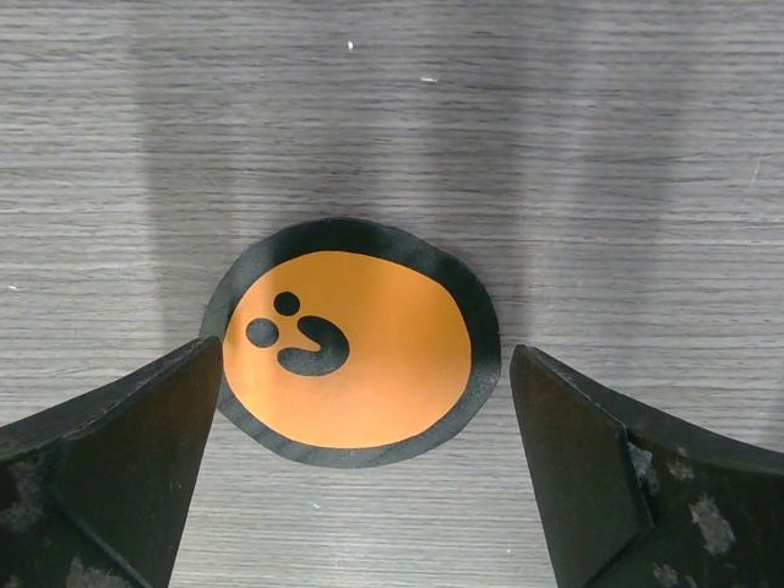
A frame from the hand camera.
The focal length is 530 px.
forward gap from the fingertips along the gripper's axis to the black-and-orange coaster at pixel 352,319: 14 millimetres
